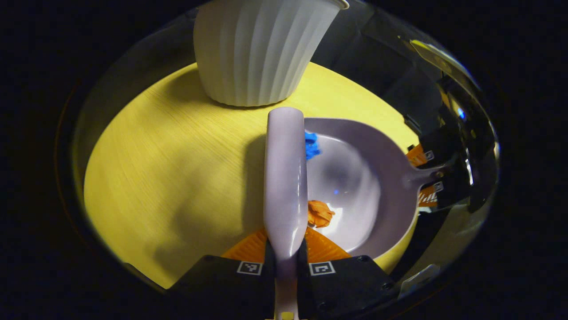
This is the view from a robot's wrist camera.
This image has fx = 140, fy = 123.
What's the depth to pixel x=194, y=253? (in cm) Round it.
13
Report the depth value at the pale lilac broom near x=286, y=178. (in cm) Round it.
12
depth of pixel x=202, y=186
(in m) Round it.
0.17
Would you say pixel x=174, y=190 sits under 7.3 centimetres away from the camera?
no
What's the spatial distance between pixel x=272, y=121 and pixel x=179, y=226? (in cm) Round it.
20
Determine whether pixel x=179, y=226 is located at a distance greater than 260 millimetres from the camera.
no
